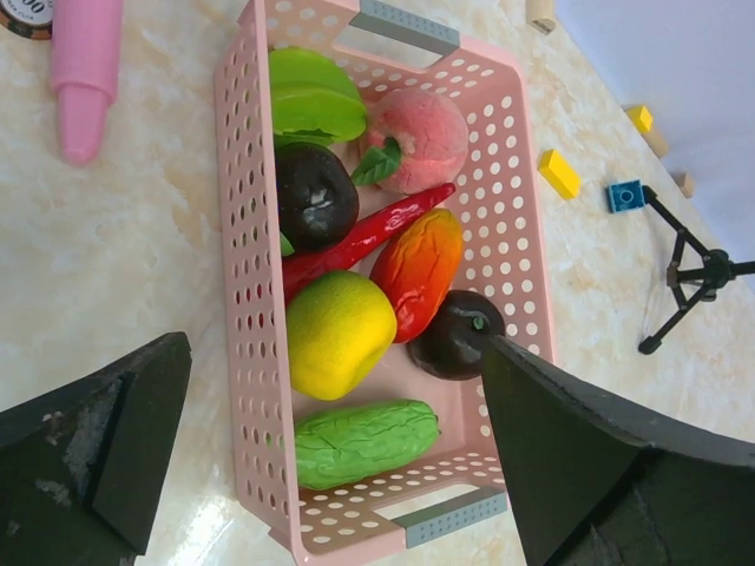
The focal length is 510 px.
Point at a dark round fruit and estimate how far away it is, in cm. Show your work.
Pixel: (317, 193)
Opposite edges: (314, 144), (321, 249)
Apparent size = √((321 - 314)² + (249 - 144)²) = 105 px
Real size ≈ 5.9 cm
Distance from the camera = focal length · real size / apparent size = 510 · 5.9 / 105 = 28.7 cm
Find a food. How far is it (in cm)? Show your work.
Pixel: (355, 442)
Opposite edges: (356, 408), (373, 474)
Apparent size = √((373 - 356)² + (474 - 408)²) = 68 px
Real size ≈ 3.9 cm
Distance from the camera = focal length · real size / apparent size = 510 · 3.9 / 68 = 29.2 cm
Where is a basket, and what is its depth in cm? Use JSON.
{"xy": [328, 525], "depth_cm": 25.9}
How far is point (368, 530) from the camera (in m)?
0.253
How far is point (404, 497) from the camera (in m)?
0.294
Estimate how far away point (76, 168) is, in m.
0.269
